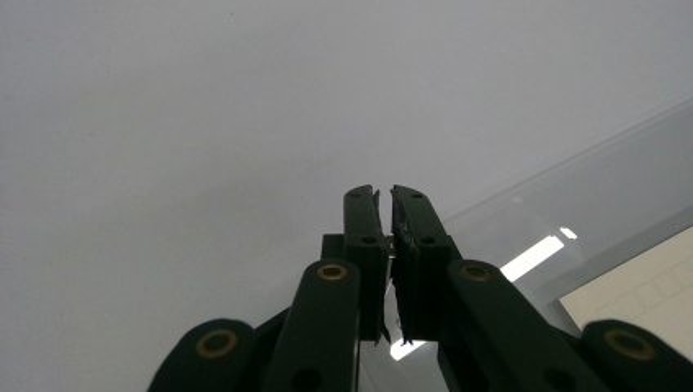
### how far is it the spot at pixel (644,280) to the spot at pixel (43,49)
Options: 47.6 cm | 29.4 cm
29.4 cm

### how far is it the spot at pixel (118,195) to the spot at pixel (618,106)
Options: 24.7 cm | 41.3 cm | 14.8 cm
24.7 cm

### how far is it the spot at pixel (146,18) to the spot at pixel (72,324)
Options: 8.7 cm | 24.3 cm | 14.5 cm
14.5 cm

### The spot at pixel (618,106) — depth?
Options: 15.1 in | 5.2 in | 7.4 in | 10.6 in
7.4 in

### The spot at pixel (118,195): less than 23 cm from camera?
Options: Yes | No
Yes

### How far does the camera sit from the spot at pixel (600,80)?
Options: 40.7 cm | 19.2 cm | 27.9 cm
19.2 cm

